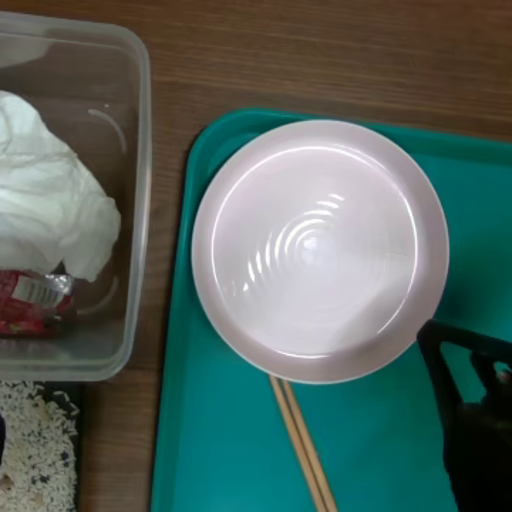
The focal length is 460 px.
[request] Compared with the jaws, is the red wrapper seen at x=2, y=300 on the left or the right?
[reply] left
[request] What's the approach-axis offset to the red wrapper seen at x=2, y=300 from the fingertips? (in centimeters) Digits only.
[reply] 19.4
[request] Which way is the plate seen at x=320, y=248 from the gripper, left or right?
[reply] right
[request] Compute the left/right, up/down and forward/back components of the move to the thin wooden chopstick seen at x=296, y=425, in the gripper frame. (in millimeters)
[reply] 54 to the right, then 196 down, then 187 forward
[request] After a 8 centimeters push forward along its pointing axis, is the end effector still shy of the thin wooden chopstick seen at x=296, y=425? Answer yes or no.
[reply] Yes.
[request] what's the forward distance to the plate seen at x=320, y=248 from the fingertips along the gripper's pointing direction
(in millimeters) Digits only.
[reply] 241
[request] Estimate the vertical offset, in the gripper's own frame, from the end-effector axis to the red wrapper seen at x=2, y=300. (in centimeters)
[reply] 9.0 down
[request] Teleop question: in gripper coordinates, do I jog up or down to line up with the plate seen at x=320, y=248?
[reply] down
